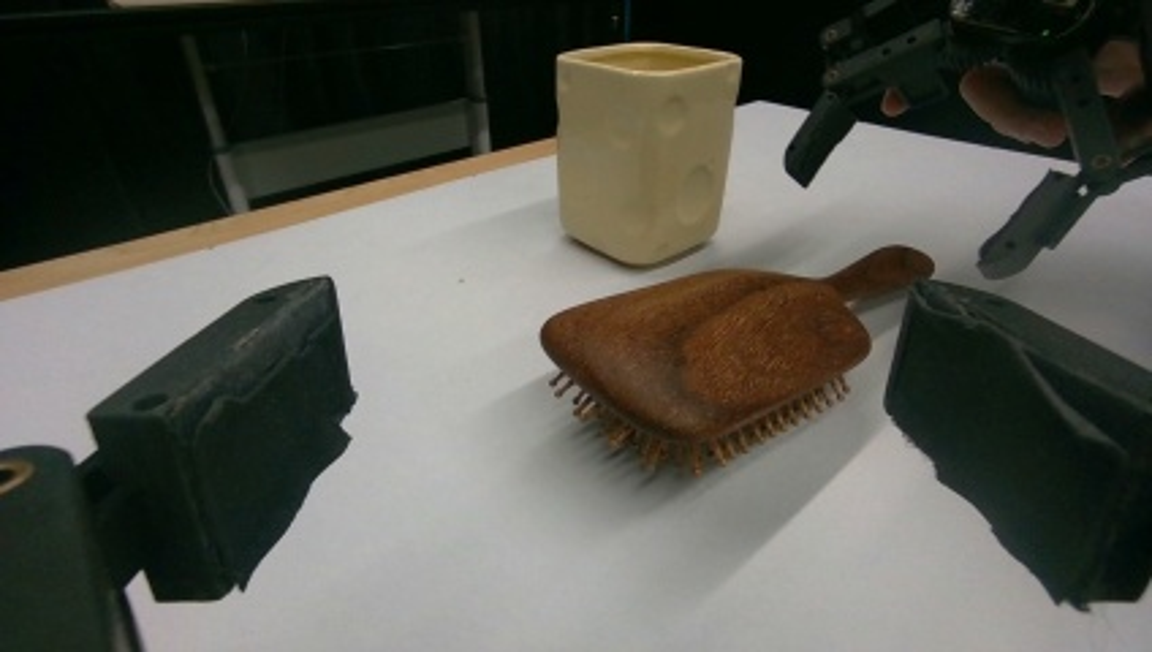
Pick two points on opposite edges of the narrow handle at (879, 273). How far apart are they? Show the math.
Actual span ~ 2.2 cm
Edge pixels: (872, 251), (886, 292)
Span in pixels = sqrt((886 - 872)**2 + (292 - 251)**2) = 43 px
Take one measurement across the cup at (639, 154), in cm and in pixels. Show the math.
Actual span ~ 9.8 cm
Edge pixels: (558, 154), (729, 154)
Span in pixels = 729 - 558 = 171 px
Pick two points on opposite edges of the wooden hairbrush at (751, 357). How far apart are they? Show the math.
Actual span ~ 7.1 cm
Edge pixels: (728, 270), (772, 436)
Span in pixels = sqrt((772 - 728)**2 + (436 - 270)**2) = 172 px
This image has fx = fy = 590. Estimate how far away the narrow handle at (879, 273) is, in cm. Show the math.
Depth = focal length * actual span / span in pixels = 590 * 2.2 / 43 = 30.2 cm
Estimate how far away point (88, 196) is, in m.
1.315
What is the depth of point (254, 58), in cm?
156.6
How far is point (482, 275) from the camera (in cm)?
34.7
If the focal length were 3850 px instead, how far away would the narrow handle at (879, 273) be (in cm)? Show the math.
Depth = focal length * actual span / span in pixels = 3850 * 2.2 / 43 = 197.0 cm
